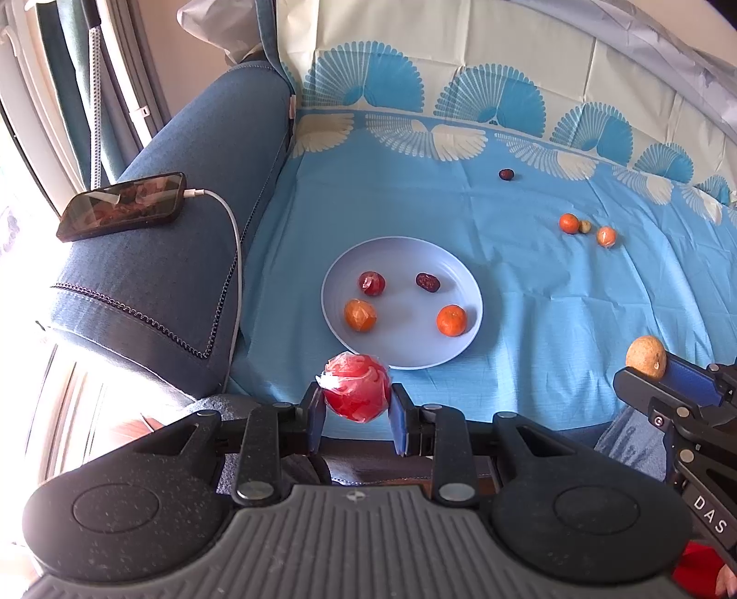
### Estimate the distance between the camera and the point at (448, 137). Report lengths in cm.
66.0 cm

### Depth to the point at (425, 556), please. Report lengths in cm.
4.3 cm

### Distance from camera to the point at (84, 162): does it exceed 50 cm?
yes

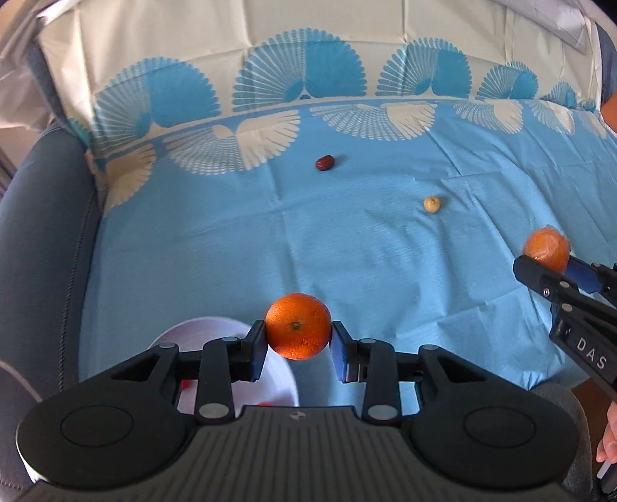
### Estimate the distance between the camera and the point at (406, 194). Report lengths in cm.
41.1 cm

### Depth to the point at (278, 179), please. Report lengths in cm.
44.5 cm

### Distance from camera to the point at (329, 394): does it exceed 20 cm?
yes

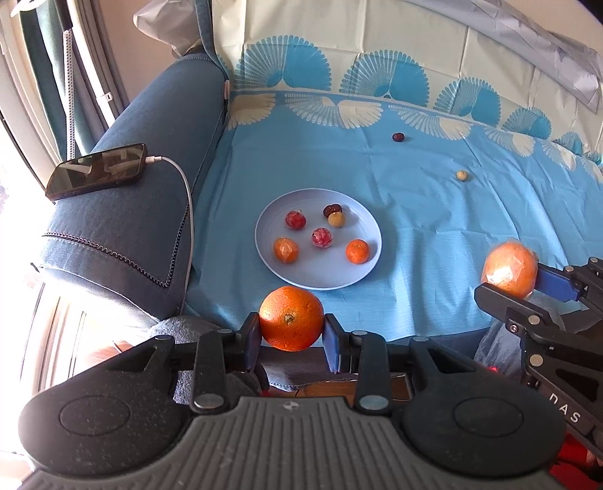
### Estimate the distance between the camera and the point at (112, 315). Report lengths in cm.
32.0 cm

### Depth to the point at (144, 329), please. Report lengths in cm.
35.5 cm

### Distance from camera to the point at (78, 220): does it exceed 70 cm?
no

